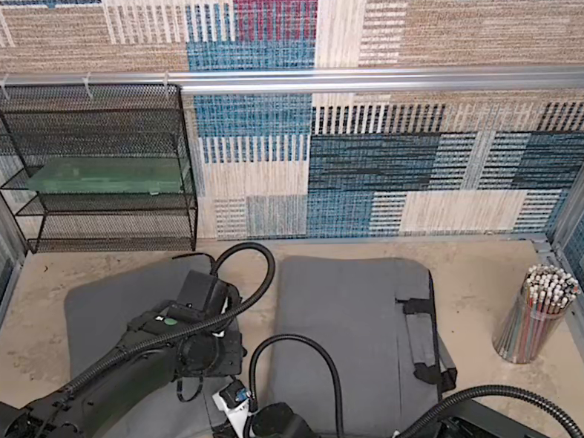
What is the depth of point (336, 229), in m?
1.253
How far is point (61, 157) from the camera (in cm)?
109.9
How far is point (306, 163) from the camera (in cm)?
112.6
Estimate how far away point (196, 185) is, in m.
1.139
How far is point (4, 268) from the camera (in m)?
1.220
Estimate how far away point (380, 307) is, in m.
1.072
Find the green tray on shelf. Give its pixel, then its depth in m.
(110, 177), 0.951 m
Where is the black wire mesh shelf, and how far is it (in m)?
(84, 167), 0.996 m
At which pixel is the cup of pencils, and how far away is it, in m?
(546, 292), 0.900 m
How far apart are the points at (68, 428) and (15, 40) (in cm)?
71.5
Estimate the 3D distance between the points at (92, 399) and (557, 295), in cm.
73.4
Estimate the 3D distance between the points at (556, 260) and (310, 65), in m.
0.707
